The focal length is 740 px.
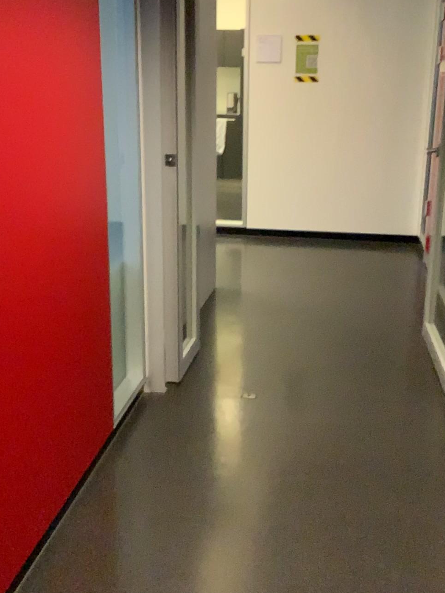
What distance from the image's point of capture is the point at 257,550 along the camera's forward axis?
92.3 inches

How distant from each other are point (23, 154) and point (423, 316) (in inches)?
108

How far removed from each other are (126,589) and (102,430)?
774 millimetres

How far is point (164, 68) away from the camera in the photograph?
308 centimetres

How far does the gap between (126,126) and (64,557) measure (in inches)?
62.7

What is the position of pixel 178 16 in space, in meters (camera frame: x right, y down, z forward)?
(-0.19, -1.19, 3.10)

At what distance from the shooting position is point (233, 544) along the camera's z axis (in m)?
2.38

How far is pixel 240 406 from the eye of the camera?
3318 millimetres

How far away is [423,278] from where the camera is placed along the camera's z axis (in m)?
4.23

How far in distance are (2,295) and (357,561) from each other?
1330mm

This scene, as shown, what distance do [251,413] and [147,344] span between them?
55 centimetres

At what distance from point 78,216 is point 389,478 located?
1.47 m

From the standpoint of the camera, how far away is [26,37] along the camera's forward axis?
1.95 m

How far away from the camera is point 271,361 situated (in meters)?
3.79

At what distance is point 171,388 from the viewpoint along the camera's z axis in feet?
11.4

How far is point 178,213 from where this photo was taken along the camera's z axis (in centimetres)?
340

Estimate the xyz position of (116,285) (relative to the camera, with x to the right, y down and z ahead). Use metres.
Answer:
(-0.41, -0.04, 2.86)

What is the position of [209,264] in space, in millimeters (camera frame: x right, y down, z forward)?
(-77, -191, 4424)
